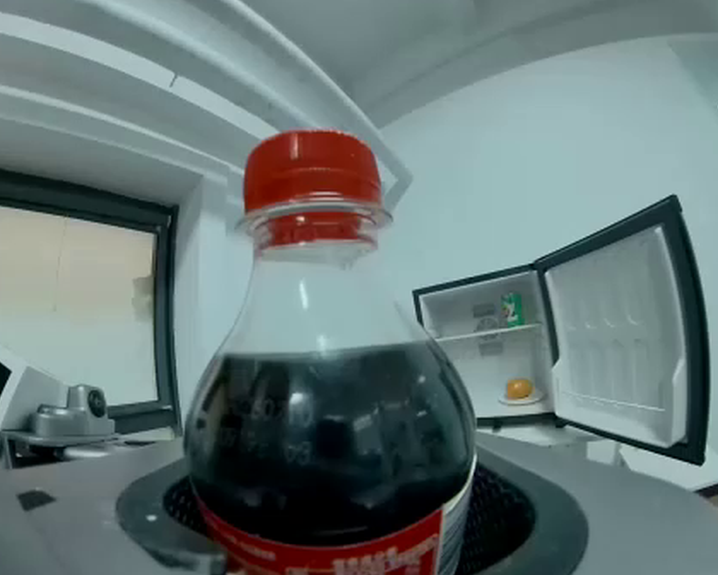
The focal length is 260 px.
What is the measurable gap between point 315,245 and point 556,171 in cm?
149.0

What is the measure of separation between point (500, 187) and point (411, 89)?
100.3 cm

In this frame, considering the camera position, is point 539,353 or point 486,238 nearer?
point 539,353

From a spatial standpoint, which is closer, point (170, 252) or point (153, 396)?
point (153, 396)

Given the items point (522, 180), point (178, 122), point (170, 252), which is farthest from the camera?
point (522, 180)

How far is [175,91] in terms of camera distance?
2.110 ft

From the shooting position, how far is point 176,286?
3.044ft

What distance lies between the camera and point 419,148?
148.4 cm

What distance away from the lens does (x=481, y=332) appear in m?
0.859

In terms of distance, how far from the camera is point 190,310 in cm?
84.6

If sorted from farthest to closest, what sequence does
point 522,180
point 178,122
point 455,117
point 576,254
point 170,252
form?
point 455,117 → point 522,180 → point 170,252 → point 178,122 → point 576,254

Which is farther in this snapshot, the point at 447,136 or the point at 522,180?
the point at 447,136

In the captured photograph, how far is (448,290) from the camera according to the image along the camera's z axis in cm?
82.3

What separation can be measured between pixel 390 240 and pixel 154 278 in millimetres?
1244

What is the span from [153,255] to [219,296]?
412 millimetres

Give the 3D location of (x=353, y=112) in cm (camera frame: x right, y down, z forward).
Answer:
(-1.9, -80.6, 106.9)

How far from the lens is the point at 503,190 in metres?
1.198

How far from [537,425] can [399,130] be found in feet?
5.706

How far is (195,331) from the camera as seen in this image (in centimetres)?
81.4

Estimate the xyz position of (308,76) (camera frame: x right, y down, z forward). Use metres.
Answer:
(-0.200, -0.898, 0.919)

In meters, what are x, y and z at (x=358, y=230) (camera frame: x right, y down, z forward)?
(0.000, -0.021, 0.094)

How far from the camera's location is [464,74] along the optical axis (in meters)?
1.382

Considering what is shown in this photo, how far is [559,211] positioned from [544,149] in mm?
347
